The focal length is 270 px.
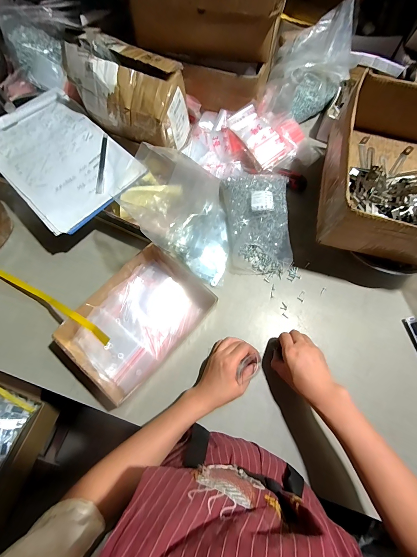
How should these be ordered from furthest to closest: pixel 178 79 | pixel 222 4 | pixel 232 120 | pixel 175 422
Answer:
pixel 232 120, pixel 178 79, pixel 222 4, pixel 175 422

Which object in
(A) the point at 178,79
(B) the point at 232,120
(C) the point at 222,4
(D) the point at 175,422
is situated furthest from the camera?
(B) the point at 232,120

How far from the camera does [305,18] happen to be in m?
0.734

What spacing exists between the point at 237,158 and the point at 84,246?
414 millimetres

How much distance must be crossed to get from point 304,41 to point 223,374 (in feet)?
2.540

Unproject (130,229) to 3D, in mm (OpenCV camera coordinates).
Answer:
(-160, -98, 558)

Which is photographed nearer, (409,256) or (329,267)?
(409,256)

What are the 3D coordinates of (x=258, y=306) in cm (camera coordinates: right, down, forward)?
(10.6, 5.9, 56.7)

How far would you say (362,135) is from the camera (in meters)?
0.598

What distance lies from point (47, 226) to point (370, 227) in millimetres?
569

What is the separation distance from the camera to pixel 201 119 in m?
0.688

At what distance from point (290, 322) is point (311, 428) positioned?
0.197 metres

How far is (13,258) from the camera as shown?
58.2 cm

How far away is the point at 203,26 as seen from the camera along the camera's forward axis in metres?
0.550

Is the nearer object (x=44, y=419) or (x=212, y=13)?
(x=212, y=13)

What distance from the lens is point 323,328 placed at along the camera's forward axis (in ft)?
1.834

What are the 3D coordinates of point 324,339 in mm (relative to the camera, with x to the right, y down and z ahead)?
(240, 126, 553)

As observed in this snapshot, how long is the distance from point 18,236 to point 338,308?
2.321 feet

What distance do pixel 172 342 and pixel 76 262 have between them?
0.908 feet

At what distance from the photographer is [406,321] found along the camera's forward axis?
1.827 ft

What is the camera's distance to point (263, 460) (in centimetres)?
39.4

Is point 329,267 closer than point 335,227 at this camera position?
No

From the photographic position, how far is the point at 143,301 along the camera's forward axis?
52.8 centimetres
